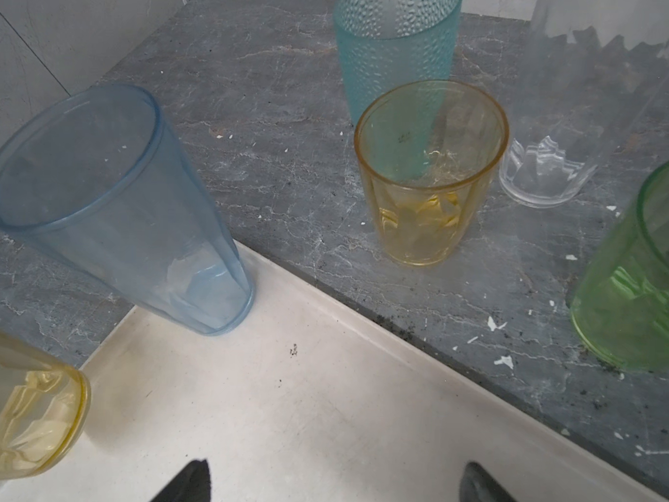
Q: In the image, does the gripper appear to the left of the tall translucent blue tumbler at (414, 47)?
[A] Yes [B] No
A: [A]
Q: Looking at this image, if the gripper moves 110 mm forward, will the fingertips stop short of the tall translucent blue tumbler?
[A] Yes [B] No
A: [A]
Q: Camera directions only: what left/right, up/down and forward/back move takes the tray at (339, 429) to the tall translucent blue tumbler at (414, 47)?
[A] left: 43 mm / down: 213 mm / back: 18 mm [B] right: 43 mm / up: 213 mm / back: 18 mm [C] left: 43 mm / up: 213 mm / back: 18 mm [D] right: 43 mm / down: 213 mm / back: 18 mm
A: [B]
